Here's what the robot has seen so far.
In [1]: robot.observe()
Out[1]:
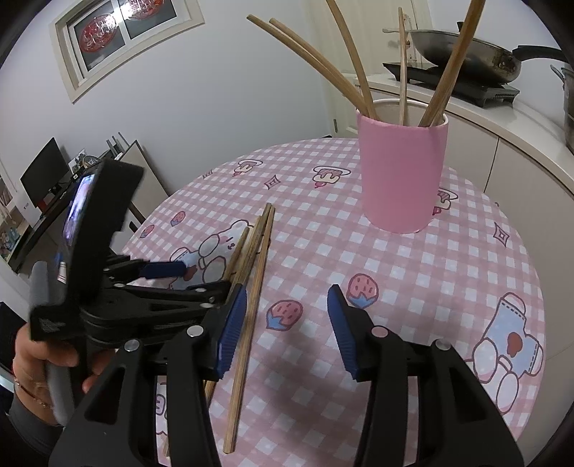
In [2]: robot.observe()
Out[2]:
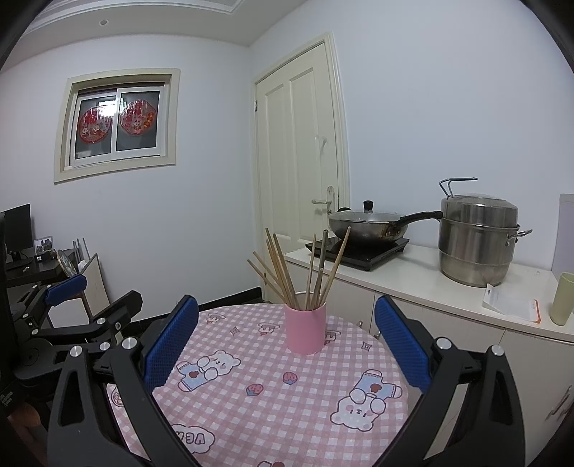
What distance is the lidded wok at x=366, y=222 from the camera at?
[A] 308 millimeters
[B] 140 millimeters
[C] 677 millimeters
C
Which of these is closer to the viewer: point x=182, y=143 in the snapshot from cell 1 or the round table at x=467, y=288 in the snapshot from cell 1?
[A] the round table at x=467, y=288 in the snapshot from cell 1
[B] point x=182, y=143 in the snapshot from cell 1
A
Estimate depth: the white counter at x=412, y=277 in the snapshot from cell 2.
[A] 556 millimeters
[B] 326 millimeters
A
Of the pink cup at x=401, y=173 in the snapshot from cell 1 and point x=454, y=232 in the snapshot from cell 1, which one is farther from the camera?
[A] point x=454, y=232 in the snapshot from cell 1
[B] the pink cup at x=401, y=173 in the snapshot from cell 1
A
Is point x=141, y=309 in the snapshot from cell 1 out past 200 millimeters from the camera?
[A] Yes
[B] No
B
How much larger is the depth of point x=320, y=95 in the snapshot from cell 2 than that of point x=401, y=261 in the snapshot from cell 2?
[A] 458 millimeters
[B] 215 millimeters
A
